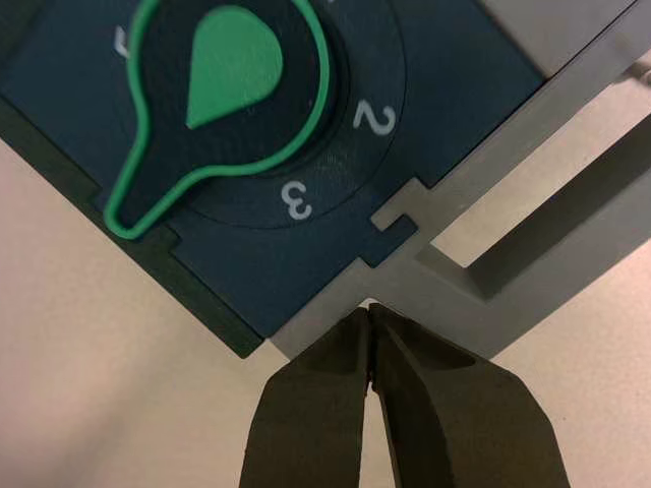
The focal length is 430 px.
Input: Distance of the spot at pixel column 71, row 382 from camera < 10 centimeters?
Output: No.
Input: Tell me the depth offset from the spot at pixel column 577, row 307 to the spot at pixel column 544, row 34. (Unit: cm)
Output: -10.4 centimeters.
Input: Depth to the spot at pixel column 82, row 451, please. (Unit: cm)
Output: 25.9 centimeters.
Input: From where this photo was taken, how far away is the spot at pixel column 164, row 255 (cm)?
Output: 12.1 centimeters.
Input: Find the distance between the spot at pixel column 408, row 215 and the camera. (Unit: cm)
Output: 10.9 centimeters.
